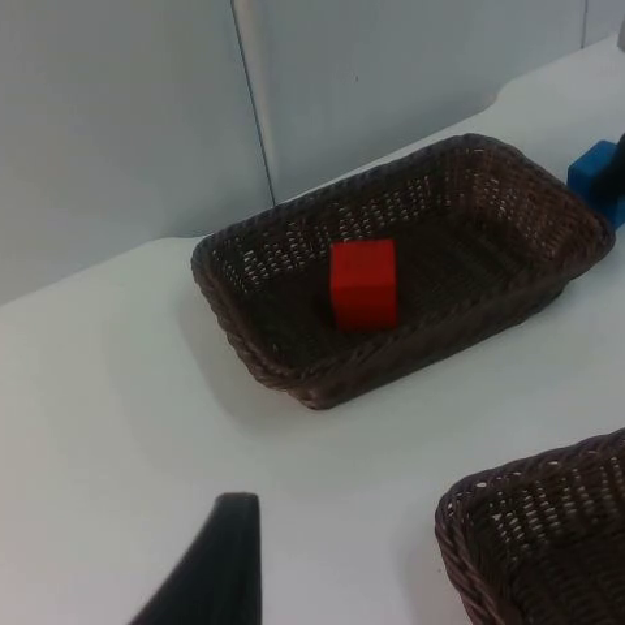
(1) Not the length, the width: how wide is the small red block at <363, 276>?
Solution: 0.048 meters
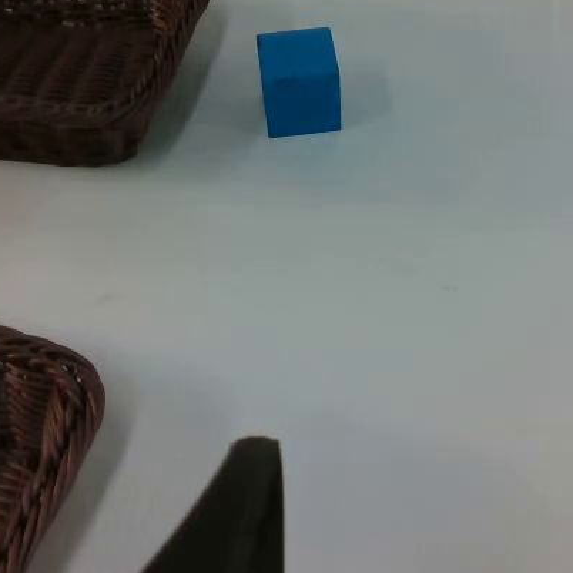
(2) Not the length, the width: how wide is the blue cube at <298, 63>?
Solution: 0.048 meters
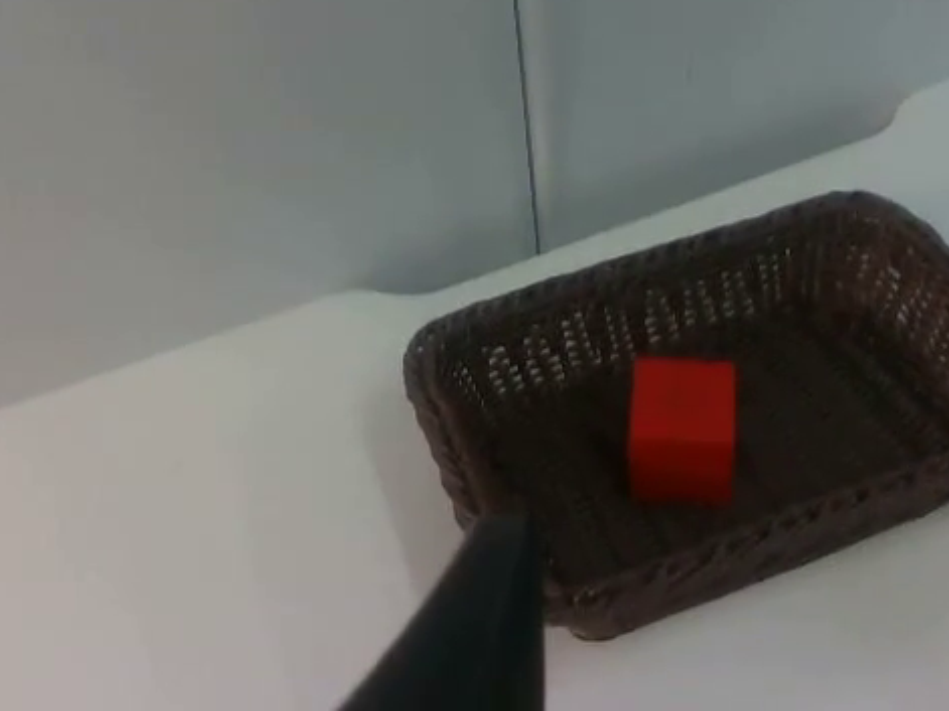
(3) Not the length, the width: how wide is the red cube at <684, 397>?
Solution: 0.048 meters
